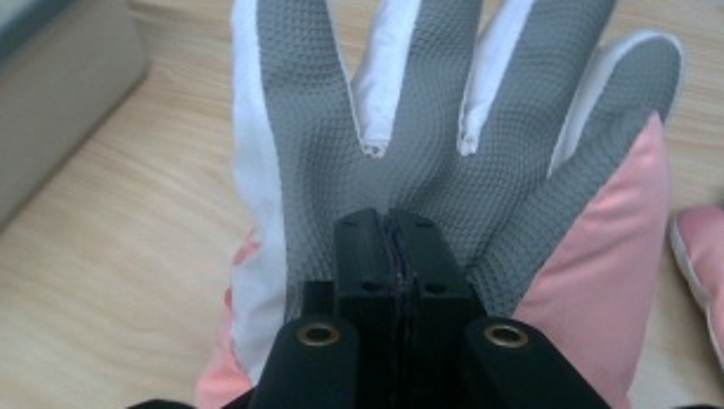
For the surface at (275, 67) and the surface at (649, 405), which is farther from the camera? Answer: surface at (649, 405)
Estimate how far the surface at (545, 91) lies from the surface at (270, 79) in the physical scene. [inches] Digits only. Answer: 3
Depth reading at the surface at (533, 237), in inches? Digits only. Answer: 5
Need depth of the surface at (545, 91) from the camera. [inches] Digits only. Answer: 6
Which is farther from the spot the photo was taken from, the surface at (176, 173) or the surface at (270, 79)? Answer: surface at (176, 173)
What depth would a depth sensor at the camera report for the surface at (344, 169), in inches? Digits only. Answer: 5
How far is it from the surface at (176, 173) over to the surface at (344, 169), in inches? Digits only. Answer: 8
